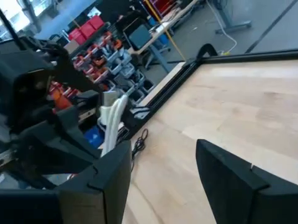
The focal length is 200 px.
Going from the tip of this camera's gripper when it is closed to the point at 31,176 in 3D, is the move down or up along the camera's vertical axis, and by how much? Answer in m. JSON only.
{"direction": "down", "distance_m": 0.047}

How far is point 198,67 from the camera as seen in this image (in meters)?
0.818

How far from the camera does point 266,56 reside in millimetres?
563

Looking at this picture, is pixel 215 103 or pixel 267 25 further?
pixel 267 25

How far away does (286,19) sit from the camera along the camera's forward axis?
2.308m

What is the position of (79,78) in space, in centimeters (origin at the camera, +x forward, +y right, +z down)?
(57.8, -20.4, -9.6)

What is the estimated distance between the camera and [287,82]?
0.464 metres

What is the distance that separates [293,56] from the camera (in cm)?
50.1

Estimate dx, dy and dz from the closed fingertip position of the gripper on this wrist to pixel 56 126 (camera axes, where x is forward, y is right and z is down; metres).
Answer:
(0.112, -0.111, -0.004)

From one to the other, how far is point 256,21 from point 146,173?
294.5 cm

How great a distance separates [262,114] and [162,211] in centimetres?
30.3

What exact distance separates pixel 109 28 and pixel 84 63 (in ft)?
1.631

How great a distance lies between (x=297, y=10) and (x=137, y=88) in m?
2.012

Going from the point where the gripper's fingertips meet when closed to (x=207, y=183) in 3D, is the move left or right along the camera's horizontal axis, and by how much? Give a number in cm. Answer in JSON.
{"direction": "right", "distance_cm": 1.9}

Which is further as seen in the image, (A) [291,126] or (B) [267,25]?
(B) [267,25]

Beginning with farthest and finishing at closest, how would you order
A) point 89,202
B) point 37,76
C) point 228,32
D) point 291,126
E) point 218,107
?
1. point 228,32
2. point 218,107
3. point 291,126
4. point 37,76
5. point 89,202

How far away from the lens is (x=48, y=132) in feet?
0.644

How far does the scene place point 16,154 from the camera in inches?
7.46

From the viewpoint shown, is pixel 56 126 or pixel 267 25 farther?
pixel 267 25

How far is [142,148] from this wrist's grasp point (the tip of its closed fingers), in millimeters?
550

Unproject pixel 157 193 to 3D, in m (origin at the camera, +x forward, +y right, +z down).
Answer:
(0.475, 0.019, 0.192)

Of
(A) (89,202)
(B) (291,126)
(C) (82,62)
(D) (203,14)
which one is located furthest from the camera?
(D) (203,14)

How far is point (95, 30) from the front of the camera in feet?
7.263

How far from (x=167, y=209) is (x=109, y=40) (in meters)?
2.193

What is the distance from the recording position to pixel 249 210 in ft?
0.202

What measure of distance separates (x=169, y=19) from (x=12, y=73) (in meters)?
2.563

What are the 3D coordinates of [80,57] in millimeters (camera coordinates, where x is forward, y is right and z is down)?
(2259, -782, -617)
